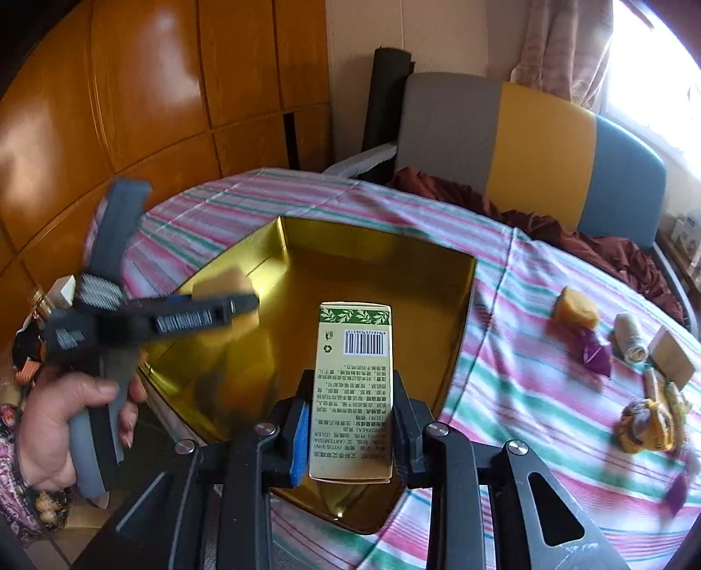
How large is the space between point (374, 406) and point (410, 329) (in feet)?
0.591

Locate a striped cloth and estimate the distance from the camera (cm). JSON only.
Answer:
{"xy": [517, 373], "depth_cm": 21.5}

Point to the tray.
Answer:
[461, 314]

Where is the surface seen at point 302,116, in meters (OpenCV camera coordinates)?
(-0.221, -0.900, 1.028)

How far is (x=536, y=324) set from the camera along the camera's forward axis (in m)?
0.257

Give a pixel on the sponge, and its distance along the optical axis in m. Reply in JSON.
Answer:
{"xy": [224, 281], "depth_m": 0.197}

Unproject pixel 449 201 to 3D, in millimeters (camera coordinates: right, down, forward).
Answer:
(224, -236, 540)

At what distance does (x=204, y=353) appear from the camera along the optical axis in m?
0.251

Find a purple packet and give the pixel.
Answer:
[594, 351]

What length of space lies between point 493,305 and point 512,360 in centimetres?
7.0

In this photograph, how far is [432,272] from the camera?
0.303m

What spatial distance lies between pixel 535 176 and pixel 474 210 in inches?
18.50

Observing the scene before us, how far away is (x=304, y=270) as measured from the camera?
1.118 feet

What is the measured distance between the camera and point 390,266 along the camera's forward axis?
1.087ft

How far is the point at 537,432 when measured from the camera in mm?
169

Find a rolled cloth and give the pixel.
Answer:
(631, 338)

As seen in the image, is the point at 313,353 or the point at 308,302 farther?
the point at 308,302

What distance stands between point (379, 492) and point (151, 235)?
64.9 centimetres

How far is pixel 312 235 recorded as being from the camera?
0.359 metres

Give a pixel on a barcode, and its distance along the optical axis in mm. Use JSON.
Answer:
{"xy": [365, 343], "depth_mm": 103}

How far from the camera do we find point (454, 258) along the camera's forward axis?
0.276 metres

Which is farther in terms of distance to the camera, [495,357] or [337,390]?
[495,357]

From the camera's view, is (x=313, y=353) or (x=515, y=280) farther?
(x=515, y=280)
